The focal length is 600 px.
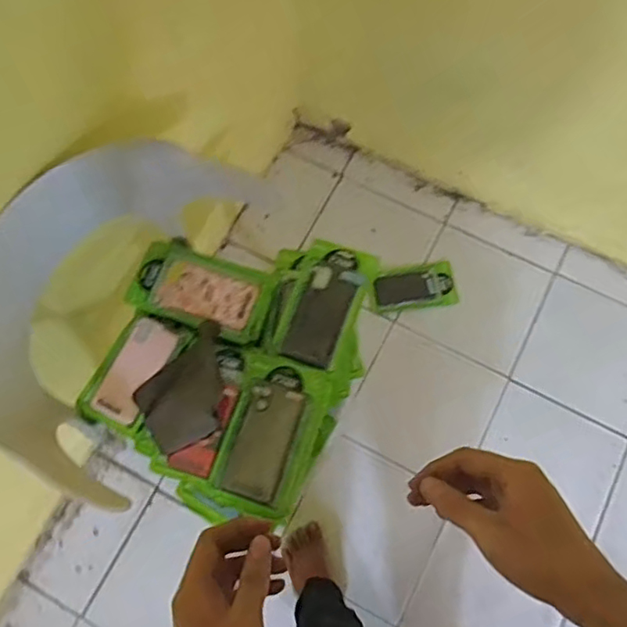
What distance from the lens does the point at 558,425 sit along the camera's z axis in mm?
1357

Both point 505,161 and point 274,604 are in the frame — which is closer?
point 274,604

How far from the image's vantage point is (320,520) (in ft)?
4.22

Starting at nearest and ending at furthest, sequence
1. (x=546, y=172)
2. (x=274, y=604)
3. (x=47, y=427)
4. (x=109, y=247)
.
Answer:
(x=47, y=427), (x=109, y=247), (x=274, y=604), (x=546, y=172)

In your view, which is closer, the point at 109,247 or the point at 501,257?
the point at 109,247

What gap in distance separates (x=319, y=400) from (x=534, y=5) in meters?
0.78

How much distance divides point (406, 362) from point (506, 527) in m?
1.04

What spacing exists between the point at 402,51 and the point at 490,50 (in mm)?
194

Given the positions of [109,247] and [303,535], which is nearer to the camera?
[109,247]

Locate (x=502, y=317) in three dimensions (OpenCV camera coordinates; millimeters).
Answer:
(447, 10, 1430)

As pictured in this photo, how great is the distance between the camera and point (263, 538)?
0.41 metres

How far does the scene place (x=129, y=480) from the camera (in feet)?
4.36

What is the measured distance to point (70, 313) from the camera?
1023 mm

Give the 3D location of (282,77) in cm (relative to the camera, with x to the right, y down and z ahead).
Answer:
(-7.4, -56.7, 144.9)

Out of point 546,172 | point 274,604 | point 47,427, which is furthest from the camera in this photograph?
point 546,172

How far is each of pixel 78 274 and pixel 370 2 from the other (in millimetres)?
791

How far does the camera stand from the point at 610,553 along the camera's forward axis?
4.204ft

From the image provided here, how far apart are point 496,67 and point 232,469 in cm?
92.9

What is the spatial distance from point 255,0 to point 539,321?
958 mm

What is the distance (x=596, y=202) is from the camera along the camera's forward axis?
133.7 centimetres

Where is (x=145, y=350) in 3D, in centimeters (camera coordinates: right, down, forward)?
(-25.9, 5.7, 93.0)

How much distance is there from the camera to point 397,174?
154.1 centimetres

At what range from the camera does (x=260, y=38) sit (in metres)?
1.36
